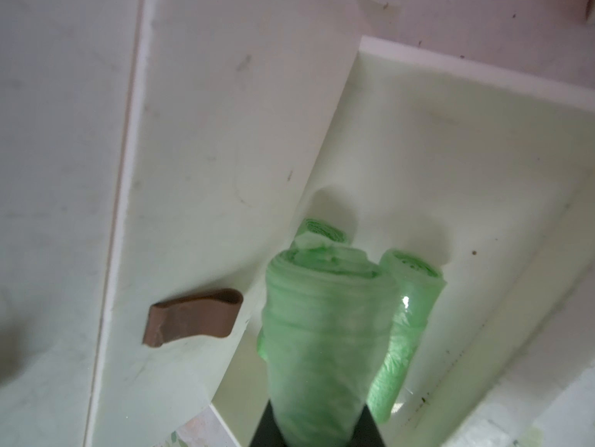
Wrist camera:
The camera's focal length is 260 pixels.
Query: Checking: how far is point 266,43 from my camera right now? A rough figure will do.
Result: 8 centimetres.
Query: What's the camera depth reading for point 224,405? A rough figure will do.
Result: 19 centimetres.
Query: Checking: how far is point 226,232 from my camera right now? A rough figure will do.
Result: 10 centimetres.
